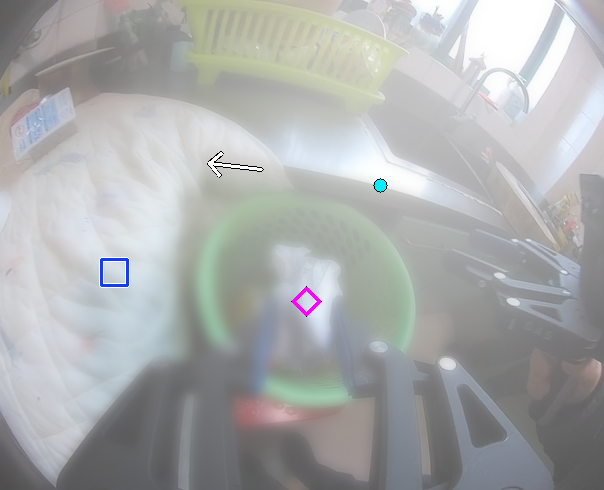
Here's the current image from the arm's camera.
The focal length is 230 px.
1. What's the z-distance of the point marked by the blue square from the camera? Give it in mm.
122
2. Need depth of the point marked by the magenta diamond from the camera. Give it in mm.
109
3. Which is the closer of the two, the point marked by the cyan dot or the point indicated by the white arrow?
point indicated by the white arrow
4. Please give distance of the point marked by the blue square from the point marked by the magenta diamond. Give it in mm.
134
